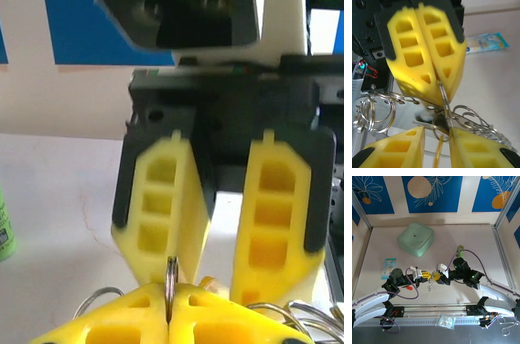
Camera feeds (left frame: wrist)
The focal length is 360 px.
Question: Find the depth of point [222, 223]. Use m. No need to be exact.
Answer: Estimated at 0.46m.

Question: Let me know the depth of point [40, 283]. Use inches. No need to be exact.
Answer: It's roughly 15in from the lens.

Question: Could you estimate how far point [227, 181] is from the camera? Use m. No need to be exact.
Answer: 0.17m, roughly.

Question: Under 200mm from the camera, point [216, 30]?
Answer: Yes.

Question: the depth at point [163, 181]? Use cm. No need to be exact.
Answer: Around 13cm.

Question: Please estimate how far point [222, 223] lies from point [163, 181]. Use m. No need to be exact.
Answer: Best guess: 0.35m.

